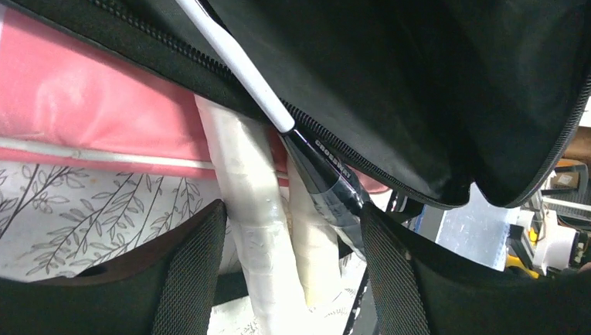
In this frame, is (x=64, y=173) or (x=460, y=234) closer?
(x=64, y=173)

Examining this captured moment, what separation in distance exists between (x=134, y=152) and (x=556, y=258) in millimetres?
1061

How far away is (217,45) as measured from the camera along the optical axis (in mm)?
105

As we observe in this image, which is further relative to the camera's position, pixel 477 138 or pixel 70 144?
pixel 477 138

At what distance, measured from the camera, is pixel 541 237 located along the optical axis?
33.98 inches

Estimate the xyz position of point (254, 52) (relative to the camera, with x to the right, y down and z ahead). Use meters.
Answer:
(-0.016, -0.046, 0.131)

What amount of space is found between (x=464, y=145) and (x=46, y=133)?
21.5 centimetres

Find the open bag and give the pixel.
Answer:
[433, 76]

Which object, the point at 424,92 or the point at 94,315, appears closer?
the point at 94,315

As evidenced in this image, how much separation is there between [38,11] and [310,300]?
0.532 feet

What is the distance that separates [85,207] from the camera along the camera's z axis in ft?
0.42

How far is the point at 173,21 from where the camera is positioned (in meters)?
0.11

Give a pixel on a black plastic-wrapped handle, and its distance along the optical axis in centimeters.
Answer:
(333, 182), 14.1 centimeters

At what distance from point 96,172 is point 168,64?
5.2 centimetres

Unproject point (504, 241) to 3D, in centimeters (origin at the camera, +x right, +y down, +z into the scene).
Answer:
(42.7, 15.1, 66.8)

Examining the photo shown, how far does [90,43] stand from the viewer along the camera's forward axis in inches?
4.47

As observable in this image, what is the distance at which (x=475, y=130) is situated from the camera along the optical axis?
0.620ft

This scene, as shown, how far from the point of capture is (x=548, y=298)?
0.04 meters

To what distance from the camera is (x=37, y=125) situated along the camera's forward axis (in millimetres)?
107
